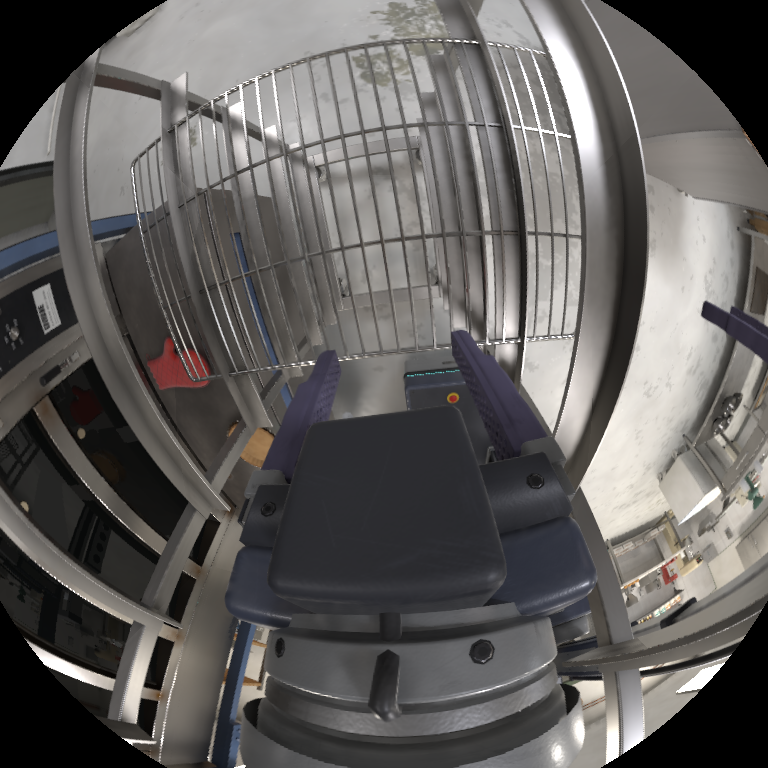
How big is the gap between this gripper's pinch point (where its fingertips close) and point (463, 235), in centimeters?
17.5

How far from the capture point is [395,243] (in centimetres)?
97.7

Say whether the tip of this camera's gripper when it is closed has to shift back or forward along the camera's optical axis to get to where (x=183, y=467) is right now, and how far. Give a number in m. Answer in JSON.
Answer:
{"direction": "forward", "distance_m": 0.066}

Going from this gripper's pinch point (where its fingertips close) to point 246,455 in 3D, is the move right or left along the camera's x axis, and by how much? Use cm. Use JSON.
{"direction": "left", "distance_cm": 49.8}

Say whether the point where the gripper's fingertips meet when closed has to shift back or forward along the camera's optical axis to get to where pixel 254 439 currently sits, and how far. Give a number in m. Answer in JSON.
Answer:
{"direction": "forward", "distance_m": 0.632}

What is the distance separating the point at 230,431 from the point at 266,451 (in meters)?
0.14

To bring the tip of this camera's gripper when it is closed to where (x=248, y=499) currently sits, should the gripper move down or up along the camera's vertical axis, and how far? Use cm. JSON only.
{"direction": "down", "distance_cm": 5.8}

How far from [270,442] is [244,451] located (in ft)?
0.46

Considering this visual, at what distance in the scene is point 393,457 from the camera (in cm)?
4.1

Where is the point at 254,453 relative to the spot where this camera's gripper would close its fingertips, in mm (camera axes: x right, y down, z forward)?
(-463, 266, 672)

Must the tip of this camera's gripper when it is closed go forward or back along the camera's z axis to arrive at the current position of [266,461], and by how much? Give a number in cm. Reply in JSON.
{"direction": "back", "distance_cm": 7.8}

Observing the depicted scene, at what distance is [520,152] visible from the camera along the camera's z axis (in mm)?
697

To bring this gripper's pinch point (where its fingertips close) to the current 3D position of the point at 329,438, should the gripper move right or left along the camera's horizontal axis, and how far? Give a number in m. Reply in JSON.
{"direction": "left", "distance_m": 0.017}

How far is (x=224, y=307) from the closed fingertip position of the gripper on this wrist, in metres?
0.27

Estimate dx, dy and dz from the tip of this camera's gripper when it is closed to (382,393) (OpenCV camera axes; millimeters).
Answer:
(-14, 70, 1204)

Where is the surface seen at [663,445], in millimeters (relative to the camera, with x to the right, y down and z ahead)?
(2764, 608, 1523)

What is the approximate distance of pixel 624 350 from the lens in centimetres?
11.7

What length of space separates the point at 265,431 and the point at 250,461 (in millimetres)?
202

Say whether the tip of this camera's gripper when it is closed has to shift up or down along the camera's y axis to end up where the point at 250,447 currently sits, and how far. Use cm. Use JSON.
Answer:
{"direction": "down", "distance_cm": 24.1}

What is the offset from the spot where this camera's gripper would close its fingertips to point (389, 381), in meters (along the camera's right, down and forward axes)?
(0.021, 0.008, 1.163)
